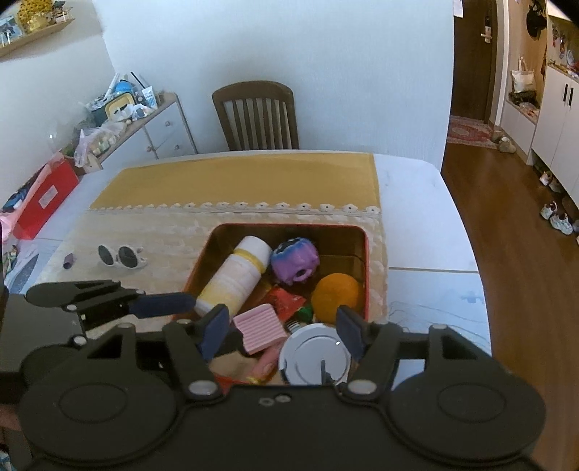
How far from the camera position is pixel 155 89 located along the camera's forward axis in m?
1.087

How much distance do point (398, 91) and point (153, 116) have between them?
1056 millimetres

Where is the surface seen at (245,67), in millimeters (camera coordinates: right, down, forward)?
(-165, -780, 976)

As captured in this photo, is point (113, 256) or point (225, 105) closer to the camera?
point (113, 256)

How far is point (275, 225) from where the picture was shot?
0.308 metres

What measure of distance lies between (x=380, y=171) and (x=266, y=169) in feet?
0.700

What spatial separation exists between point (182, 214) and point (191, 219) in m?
0.028

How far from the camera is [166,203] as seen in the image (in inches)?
19.32

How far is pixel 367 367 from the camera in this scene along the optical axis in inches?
2.56

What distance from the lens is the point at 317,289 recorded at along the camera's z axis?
0.256m

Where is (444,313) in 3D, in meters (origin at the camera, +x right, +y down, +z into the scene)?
(0.184, 0.075, 0.261)

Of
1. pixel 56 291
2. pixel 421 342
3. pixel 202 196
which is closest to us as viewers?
pixel 421 342

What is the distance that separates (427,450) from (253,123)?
128.2cm

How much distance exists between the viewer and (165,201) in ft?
1.631

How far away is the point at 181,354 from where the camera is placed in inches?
2.75

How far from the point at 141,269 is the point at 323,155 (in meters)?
0.390

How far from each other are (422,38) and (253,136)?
89.8 cm

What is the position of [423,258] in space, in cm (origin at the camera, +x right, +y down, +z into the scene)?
(18.1, 1.4, 31.6)

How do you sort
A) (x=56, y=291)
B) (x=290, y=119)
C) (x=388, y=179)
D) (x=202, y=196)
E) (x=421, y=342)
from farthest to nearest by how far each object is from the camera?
1. (x=290, y=119)
2. (x=202, y=196)
3. (x=388, y=179)
4. (x=56, y=291)
5. (x=421, y=342)

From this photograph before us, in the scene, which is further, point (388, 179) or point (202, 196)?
point (202, 196)

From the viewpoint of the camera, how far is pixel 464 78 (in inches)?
69.25

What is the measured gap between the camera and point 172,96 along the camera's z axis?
3.574 ft

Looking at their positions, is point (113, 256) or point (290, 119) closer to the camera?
point (113, 256)
